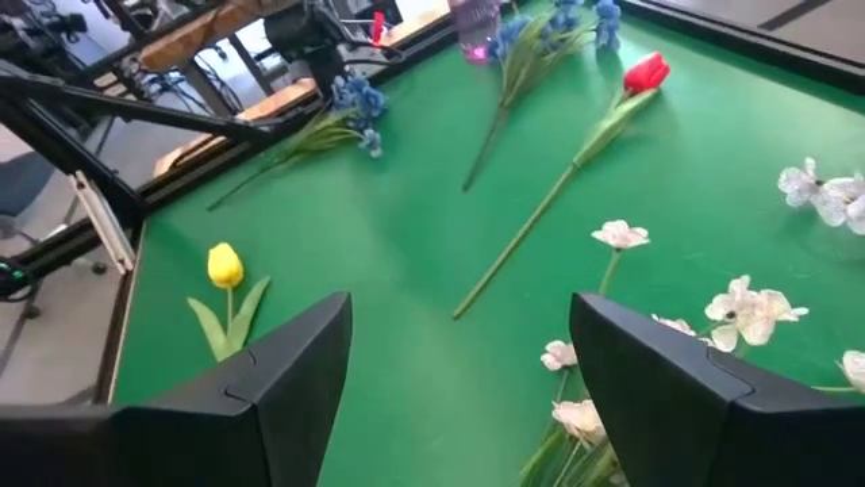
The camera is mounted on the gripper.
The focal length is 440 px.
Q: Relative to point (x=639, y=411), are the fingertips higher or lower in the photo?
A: Higher
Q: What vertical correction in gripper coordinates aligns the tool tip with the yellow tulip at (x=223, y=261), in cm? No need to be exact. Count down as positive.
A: +13
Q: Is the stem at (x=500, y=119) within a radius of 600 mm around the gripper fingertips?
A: Yes
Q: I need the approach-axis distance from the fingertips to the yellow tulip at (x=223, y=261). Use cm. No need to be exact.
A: 32
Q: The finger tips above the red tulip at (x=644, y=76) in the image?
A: No
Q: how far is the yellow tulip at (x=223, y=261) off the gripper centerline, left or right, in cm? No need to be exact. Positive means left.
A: +23
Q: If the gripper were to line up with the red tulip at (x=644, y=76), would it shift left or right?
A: right
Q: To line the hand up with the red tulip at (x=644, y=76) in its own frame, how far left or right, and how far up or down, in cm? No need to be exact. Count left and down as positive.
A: (-19, -5)
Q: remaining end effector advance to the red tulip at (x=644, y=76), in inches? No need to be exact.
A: 14
